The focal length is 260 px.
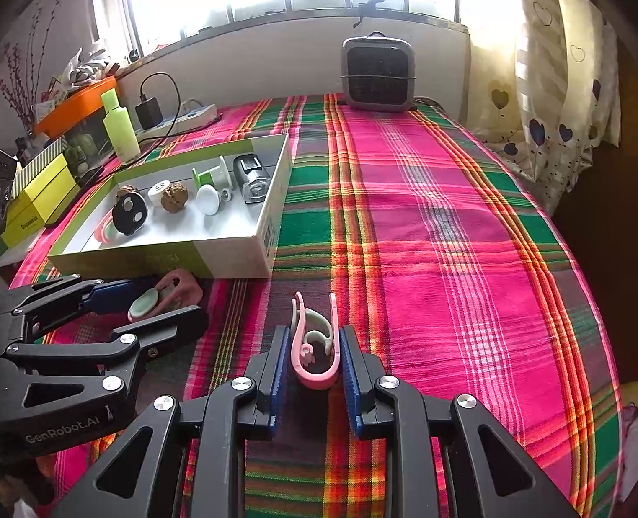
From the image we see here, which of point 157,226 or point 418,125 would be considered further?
point 418,125

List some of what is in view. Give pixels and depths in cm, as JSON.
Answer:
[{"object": "plaid tablecloth", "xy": [439, 240], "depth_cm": 16.7}]

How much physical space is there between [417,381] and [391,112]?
0.40 meters

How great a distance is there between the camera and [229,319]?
0.14m

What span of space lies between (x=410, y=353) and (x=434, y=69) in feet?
2.22

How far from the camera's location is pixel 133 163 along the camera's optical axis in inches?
13.74

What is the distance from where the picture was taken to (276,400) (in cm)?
7.2

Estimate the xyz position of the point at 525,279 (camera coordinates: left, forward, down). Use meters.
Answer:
(-0.144, 0.137, 0.012)

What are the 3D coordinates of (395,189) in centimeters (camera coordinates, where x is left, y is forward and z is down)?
(-6.5, 20.9, -6.0)

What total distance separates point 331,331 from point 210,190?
0.15 metres

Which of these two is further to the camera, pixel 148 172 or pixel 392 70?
pixel 392 70

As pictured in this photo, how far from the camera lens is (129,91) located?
46.8 cm

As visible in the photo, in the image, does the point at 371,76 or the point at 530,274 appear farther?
the point at 371,76

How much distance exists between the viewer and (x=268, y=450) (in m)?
0.09

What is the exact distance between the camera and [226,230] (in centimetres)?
18.8

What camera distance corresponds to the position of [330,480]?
80mm

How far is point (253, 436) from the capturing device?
0.206 ft

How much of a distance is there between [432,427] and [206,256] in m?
0.14
